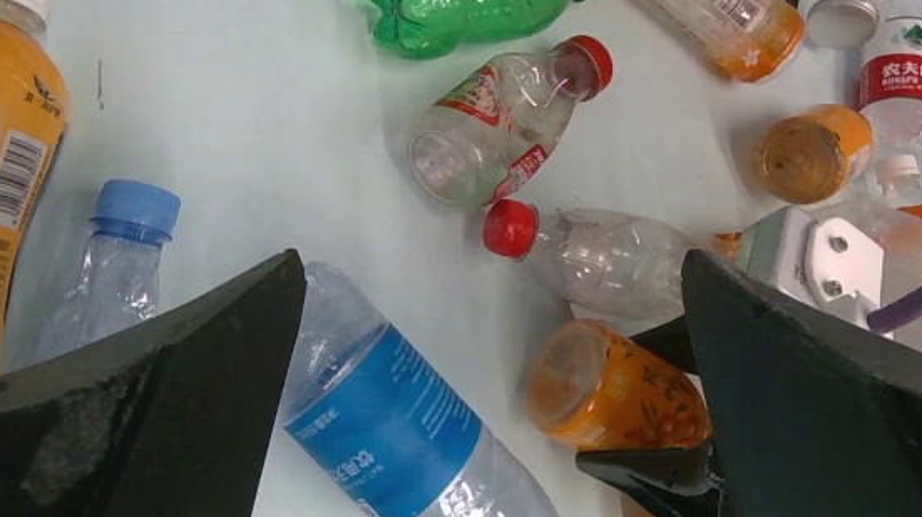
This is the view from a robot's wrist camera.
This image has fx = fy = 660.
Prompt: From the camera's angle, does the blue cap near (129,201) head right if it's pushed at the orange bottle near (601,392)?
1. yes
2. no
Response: 1

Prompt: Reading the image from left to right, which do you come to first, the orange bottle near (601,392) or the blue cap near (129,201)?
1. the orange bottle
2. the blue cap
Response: 2

